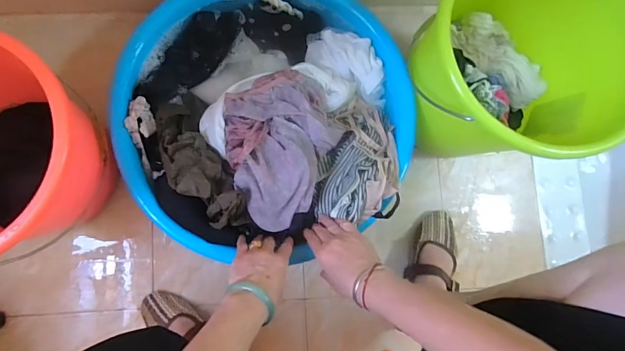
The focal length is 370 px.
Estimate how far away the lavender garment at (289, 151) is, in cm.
57.7
